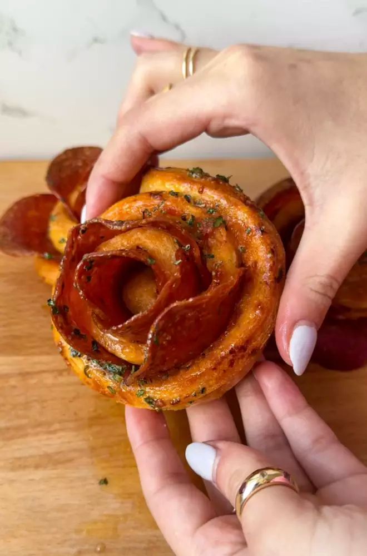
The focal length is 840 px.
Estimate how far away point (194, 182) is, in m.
0.302
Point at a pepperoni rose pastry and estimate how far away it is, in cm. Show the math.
Location: (169, 291)
Endpoints: (94, 388), (246, 196)
Span in the image = √((246 - 94)² + (388 - 196)²) = 245 px
True span ≈ 8.3 cm
Distance from the camera = focal length · true span / span in the image = 840 · 8.3 / 245 = 28.5 cm
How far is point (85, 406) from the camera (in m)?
0.337
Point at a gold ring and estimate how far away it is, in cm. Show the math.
Location: (262, 483)
Endpoints: (236, 497), (288, 472)
Span in the image = √((288 - 236)² + (497 - 472)²) = 58 px
True span ≈ 1.8 cm
Distance from the camera = focal length · true span / span in the image = 840 · 1.8 / 58 = 26.1 cm
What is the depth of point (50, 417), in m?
0.334
